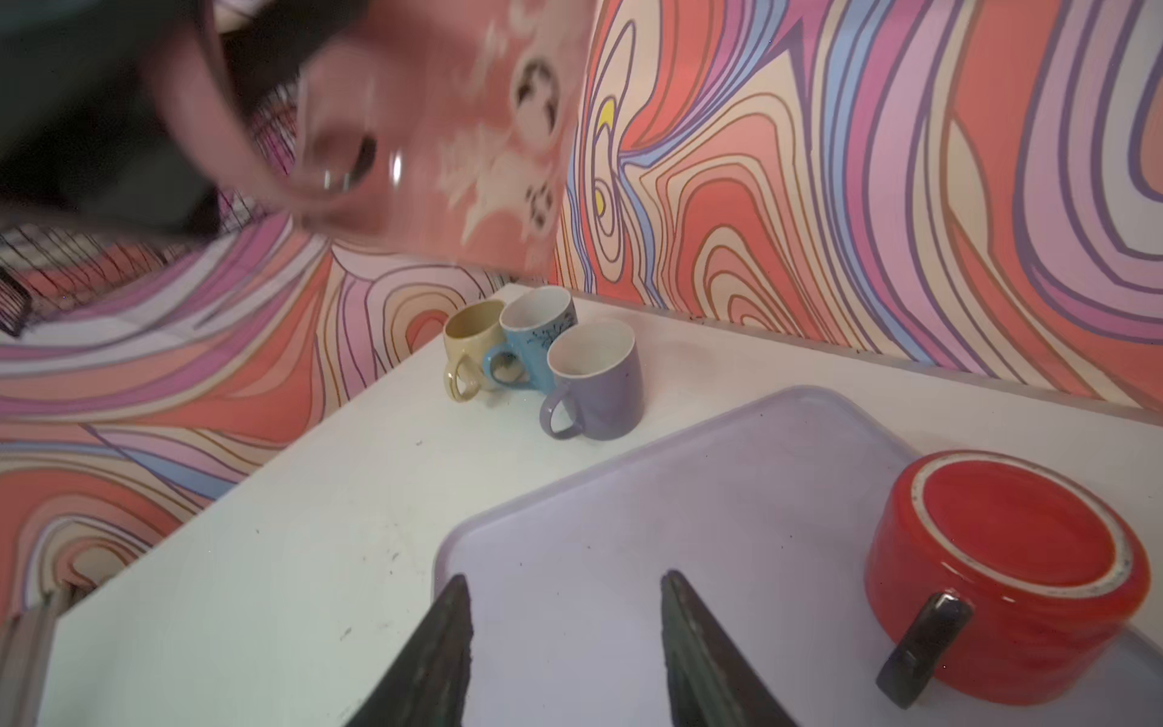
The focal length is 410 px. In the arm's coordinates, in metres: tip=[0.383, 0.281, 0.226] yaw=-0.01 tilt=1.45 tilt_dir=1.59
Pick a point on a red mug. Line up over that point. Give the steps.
Red mug: at (1007, 567)
Where the gripper would land: below the picture
Error right in the picture ≈ 0.172 m
Error up in the picture ≈ 0.048 m
Picture right, in the arm's axes = (cos(yaw), sin(yaw)) = (cos(-0.01), sin(-0.01)) = (1.000, -0.010)
Picture up, in the arm's axes = (-sin(yaw), cos(yaw)) = (0.010, 1.000)
Move = error right × picture right + error up × picture up = 0.172 × (1.000, -0.010) + 0.048 × (0.010, 1.000) = (0.172, 0.046) m
New position = tip + move = (0.383, 0.281) + (0.172, 0.046) = (0.555, 0.327) m
Distance to move = √(0.172² + 0.046²) = 0.178 m
Lined up already (within 0.02 m)? 0.178 ≥ 0.02, so no
